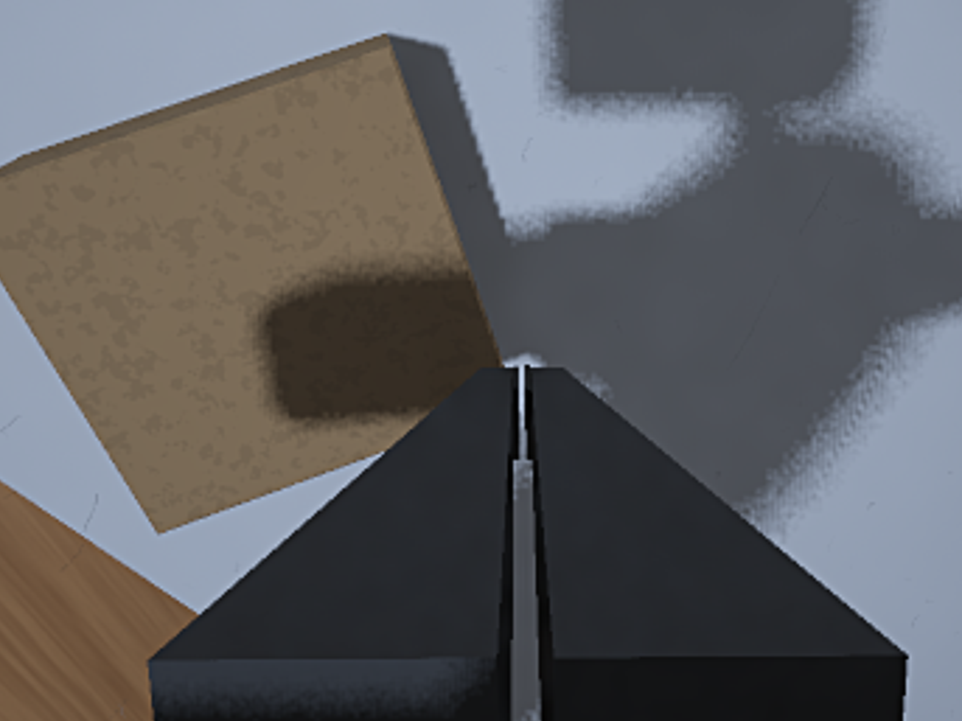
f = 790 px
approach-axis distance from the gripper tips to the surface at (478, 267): 4.2 cm
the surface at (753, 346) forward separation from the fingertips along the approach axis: 6.1 cm
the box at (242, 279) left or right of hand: left
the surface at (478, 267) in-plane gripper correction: left by 1.1 cm and up by 2.0 cm
